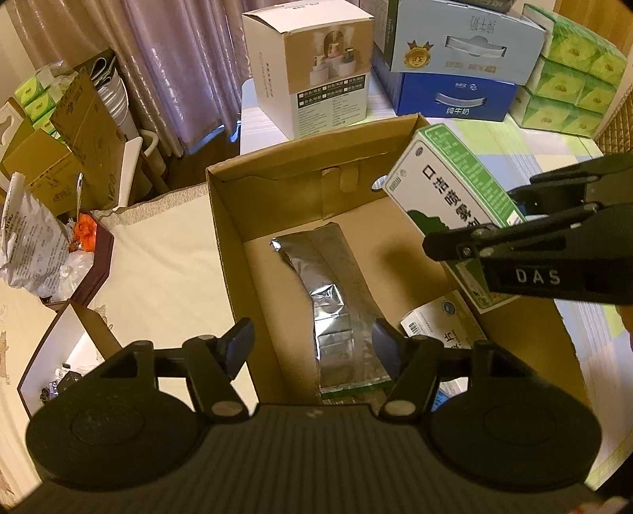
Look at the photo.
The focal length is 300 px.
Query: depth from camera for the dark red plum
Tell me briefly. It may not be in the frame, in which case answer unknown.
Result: unknown
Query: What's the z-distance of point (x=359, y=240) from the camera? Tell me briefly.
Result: Estimated at 34.7 centimeters.
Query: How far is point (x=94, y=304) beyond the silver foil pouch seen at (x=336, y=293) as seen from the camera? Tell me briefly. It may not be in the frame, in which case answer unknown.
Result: 36.9 centimeters.
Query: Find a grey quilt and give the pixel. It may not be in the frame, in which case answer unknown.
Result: unknown
